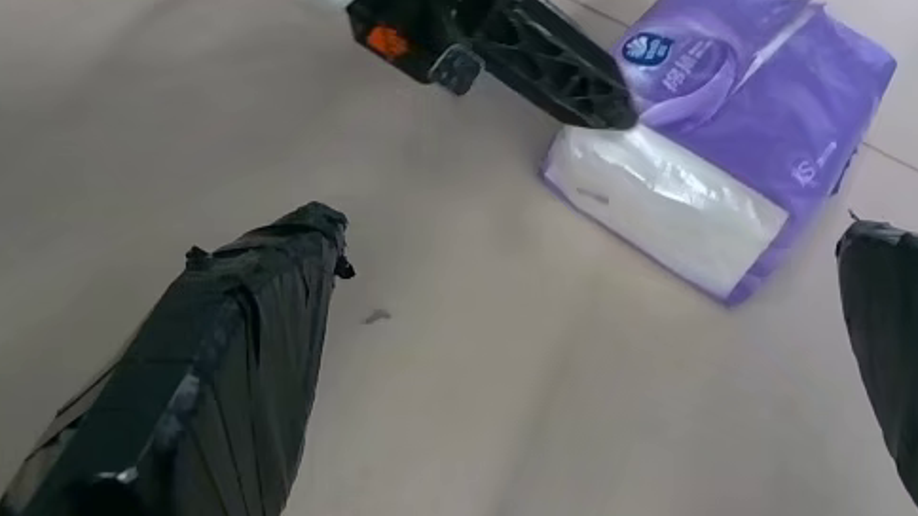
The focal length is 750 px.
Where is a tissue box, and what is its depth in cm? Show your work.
Pixel: (755, 92)
Edges: (615, 49), (831, 193)
Size in the image = sqrt((831 - 615)^2 + (193 - 49)^2) = 260 px
Physical size ≈ 8.8 cm
Distance from the camera = focal length * physical size / size in the image = 750 * 8.8 / 260 = 25.4 cm
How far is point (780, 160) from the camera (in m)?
0.247
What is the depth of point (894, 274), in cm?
8.7
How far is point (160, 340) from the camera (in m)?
0.065
